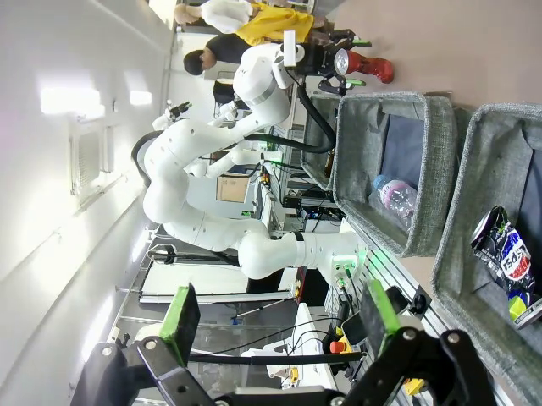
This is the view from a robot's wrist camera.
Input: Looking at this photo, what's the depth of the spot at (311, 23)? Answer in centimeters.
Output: 201.9
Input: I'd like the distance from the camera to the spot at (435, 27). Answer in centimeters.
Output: 40.7
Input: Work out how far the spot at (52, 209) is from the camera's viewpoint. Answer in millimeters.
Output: 2072
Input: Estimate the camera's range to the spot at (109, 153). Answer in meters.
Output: 3.169
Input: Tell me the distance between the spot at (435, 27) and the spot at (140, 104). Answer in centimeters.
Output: 442.1
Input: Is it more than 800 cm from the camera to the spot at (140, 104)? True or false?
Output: false
